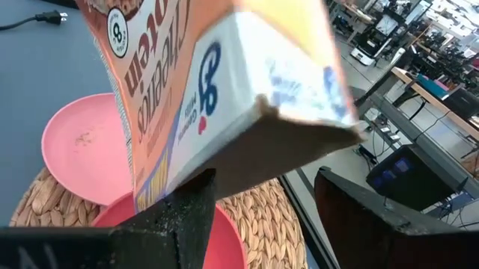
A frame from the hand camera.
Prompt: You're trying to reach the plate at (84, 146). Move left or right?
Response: Left.

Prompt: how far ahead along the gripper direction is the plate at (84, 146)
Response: 193 mm.

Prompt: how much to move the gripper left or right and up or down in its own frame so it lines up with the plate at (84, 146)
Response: Left 216 mm, down 67 mm.

